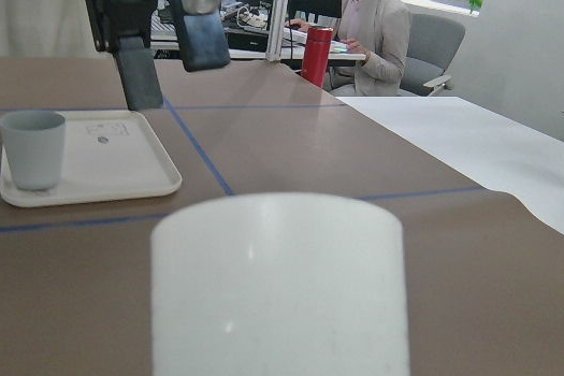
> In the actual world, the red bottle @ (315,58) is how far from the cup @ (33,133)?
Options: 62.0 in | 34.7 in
34.7 in
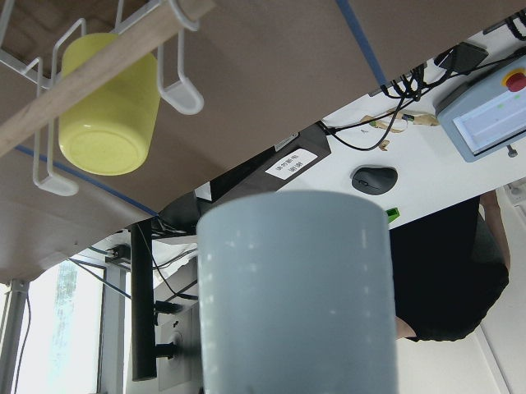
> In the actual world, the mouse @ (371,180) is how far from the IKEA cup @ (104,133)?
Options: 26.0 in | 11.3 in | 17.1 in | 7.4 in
26.0 in
